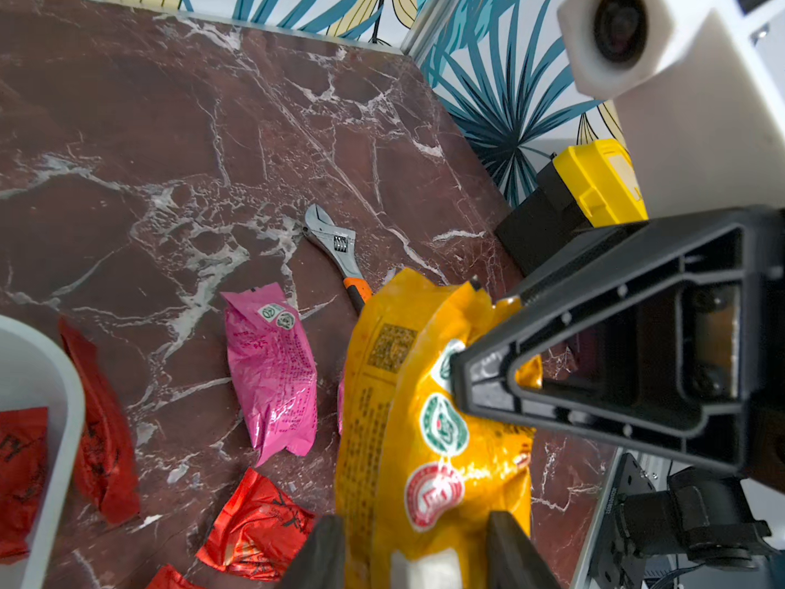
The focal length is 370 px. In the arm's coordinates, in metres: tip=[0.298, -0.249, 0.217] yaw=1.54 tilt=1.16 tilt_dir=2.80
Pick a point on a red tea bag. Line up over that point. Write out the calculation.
Red tea bag: pixel (262, 527)
Spot straight below the gripper: (413, 527)
Error right in the image ~ 0.009 m (as if seen from straight overhead; perspective puts the point's pixel left of the landing spot)
Error up in the image ~ 0.017 m
Image right, in the arm's axes = (cos(yaw), sin(yaw)) = (cos(1.54), sin(1.54)) = (0.031, 1.000)
Image up, in the arm's axes = (-sin(yaw), cos(yaw)) = (-1.000, 0.031)
Move = error right * image right + error up * image up = 0.009 * (0.031, 1.000) + 0.017 * (-1.000, 0.031) = (-0.017, 0.010) m
Target = tip + move = (0.298, -0.249) + (-0.017, 0.010) = (0.281, -0.239) m
Length of the move = sqrt((-0.017)**2 + 0.010**2) = 0.01972 m
Lined up already (within 0.02 m)? 0.01972 < 0.02, so yes
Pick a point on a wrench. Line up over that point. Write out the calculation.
Wrench: pixel (335, 238)
Spot straight below the gripper: (413, 527)
Error right in the image ~ 0.028 m (as if seen from straight overhead; perspective puts the point's pixel left of the landing spot)
Error up in the image ~ 0.266 m
Image right, in the arm's axes = (cos(yaw), sin(yaw)) = (cos(1.54), sin(1.54)) = (0.031, 1.000)
Image up, in the arm's axes = (-sin(yaw), cos(yaw)) = (-1.000, 0.031)
Move = error right * image right + error up * image up = 0.028 * (0.031, 1.000) + 0.266 * (-1.000, 0.031) = (-0.265, 0.036) m
Target = tip + move = (0.298, -0.249) + (-0.265, 0.036) = (0.033, -0.213) m
Length of the move = sqrt((-0.265)**2 + 0.036**2) = 0.267 m
Lined up already (within 0.02 m)? 0.267 >= 0.02, so no
